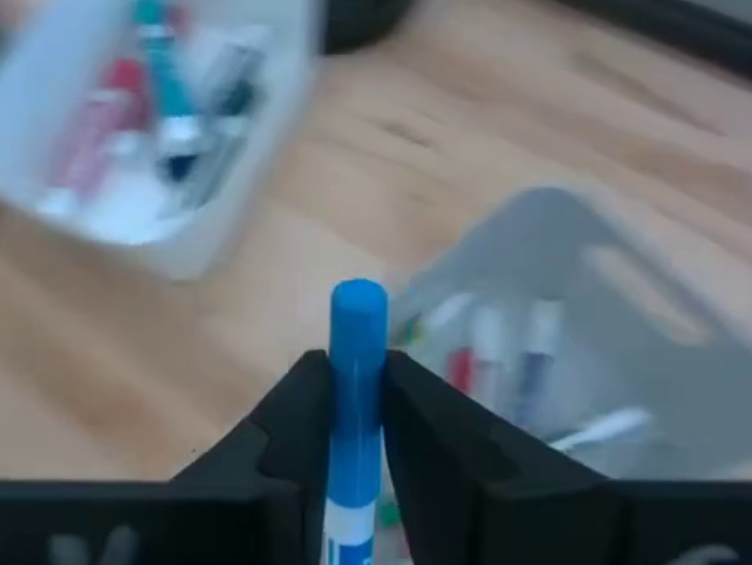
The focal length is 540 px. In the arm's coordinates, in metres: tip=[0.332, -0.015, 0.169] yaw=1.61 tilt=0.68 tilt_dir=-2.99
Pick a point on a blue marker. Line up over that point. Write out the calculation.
Blue marker: pixel (355, 348)
Where the gripper would land: (356, 366)
Offset right in the image ~ -0.001 m
Offset up in the image ~ 0.001 m
Image right, in the arm's axes = (cos(yaw), sin(yaw)) = (cos(1.61), sin(1.61)) = (-0.039, 0.999)
Image up, in the arm's axes = (-sin(yaw), cos(yaw)) = (-0.999, -0.039)
Move = offset right * image right + offset up * image up = -0.001 * (-0.039, 0.999) + 0.001 * (-0.999, -0.039) = (-0.001, -0.001) m
New position = tip + move = (0.332, -0.015) + (-0.001, -0.001) = (0.331, -0.016) m
Distance to move = sqrt((-0.001)**2 + (-0.001)**2) = 0.001 m
Lined up already (within 0.02 m)? 0.001 < 0.02, so yes
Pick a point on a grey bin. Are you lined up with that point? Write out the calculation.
Grey bin: pixel (600, 365)
Where the gripper would land: (356, 366)
Offset right in the image ~ 0.130 m
Offset up in the image ~ 0.028 m
Image right, in the arm's axes = (cos(yaw), sin(yaw)) = (cos(1.61), sin(1.61)) = (-0.039, 0.999)
Image up, in the arm's axes = (-sin(yaw), cos(yaw)) = (-0.999, -0.039)
Move = offset right * image right + offset up * image up = 0.130 * (-0.039, 0.999) + 0.028 * (-0.999, -0.039) = (-0.033, 0.129) m
New position = tip + move = (0.332, -0.015) + (-0.033, 0.129) = (0.299, 0.114) m
Distance to move = sqrt((-0.033)**2 + 0.129**2) = 0.133 m
Lined up (within 0.02 m)? 0.133 >= 0.02, so no
